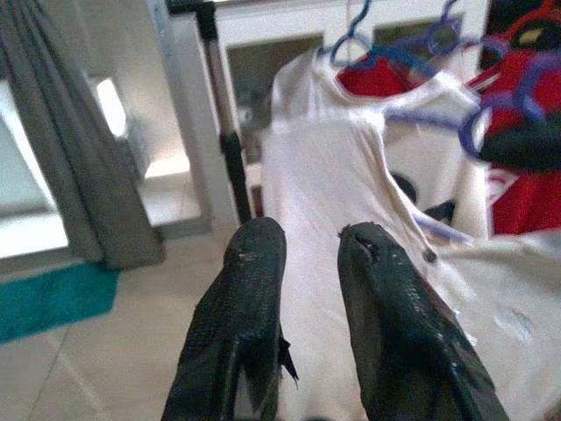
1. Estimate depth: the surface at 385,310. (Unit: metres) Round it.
Roughly 0.06 metres from the viewpoint.
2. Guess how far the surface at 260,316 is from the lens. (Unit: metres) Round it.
Estimated at 0.06 metres.
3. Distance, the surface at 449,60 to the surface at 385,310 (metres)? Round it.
That's roughly 0.49 metres.
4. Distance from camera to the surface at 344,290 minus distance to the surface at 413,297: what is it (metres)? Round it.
About 0.03 metres further away.
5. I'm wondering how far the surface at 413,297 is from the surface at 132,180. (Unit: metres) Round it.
About 1.16 metres, straight-line.
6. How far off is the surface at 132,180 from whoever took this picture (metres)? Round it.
That's 1.11 metres.
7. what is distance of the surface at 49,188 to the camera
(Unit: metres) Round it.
I'd estimate 1.07 metres.
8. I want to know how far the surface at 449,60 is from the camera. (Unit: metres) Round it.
Looks like 0.46 metres.
